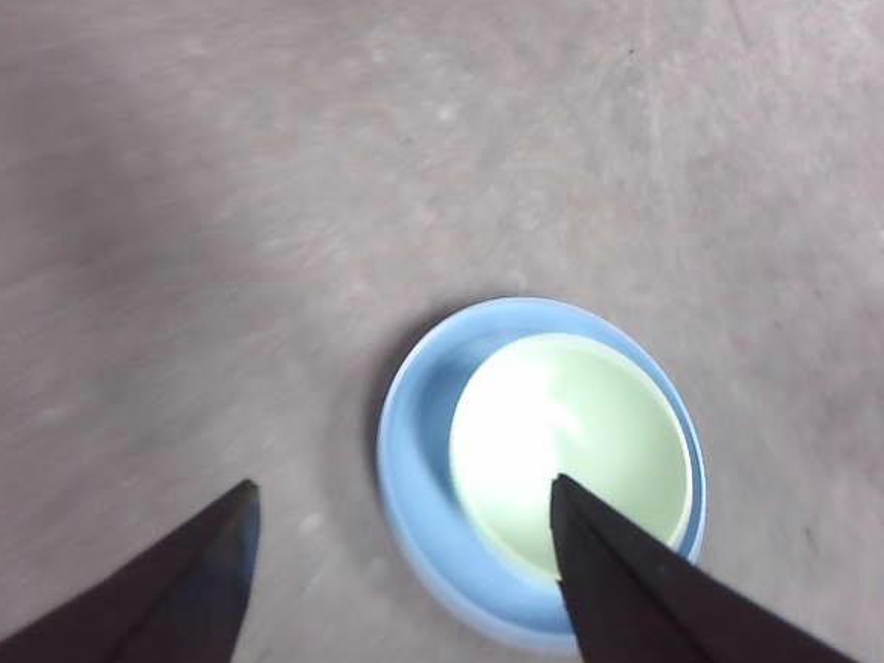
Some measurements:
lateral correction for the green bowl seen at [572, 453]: right
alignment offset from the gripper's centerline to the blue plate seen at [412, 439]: right 0.2 centimetres, then down 12.9 centimetres
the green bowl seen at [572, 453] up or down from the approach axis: down
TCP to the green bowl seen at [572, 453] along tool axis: 27.4 centimetres
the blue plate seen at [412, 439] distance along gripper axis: 25.0 centimetres
